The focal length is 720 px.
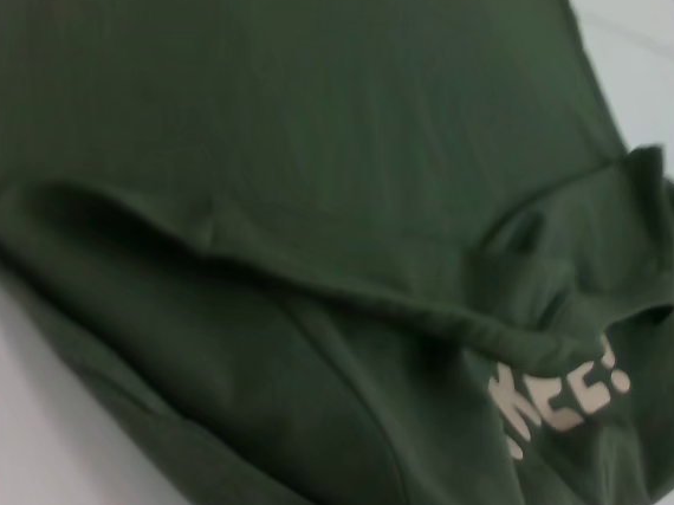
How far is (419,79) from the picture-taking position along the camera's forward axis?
16.90 inches

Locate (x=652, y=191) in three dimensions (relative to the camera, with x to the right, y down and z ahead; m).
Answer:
(0.241, -0.047, 0.557)

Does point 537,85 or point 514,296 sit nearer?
point 514,296

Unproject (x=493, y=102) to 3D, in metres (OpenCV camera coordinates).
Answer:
(0.103, -0.099, 0.478)

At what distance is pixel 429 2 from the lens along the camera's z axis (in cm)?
47.2

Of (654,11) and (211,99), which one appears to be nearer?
(211,99)

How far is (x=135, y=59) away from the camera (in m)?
0.29

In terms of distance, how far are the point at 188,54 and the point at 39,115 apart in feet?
0.26

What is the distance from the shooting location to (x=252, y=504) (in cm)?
23.6

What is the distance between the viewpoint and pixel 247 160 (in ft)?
1.02

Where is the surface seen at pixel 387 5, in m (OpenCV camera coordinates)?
(0.030, -0.148, 0.437)

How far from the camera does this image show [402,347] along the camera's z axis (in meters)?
0.33

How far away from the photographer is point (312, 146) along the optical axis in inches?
13.51

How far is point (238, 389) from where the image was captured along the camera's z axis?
0.818 ft

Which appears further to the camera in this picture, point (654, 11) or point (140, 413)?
point (654, 11)

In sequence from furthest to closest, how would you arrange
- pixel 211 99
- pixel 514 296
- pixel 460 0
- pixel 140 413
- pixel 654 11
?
pixel 654 11
pixel 460 0
pixel 514 296
pixel 211 99
pixel 140 413

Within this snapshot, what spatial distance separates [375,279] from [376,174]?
0.211 ft

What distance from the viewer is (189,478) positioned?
0.771 ft

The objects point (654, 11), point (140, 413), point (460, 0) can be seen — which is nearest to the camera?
point (140, 413)

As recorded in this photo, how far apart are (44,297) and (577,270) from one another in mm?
337

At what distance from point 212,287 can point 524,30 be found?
0.39m

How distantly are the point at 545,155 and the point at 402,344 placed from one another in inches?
9.21
